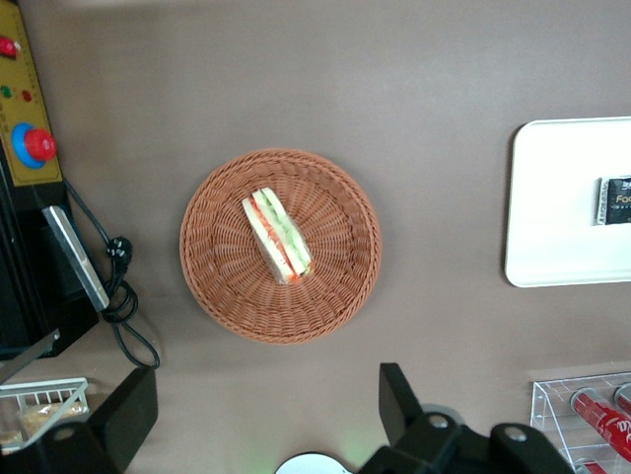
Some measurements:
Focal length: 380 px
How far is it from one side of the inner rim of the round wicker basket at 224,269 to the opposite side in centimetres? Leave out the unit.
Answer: 27
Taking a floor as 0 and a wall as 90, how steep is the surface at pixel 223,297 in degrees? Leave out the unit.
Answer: 52
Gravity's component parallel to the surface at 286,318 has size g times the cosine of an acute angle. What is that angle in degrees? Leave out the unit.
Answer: 51
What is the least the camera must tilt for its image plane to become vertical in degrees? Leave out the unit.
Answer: 77
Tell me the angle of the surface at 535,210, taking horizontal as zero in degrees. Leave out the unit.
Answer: 0
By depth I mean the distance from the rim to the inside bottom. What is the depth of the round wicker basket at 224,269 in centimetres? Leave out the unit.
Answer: 4
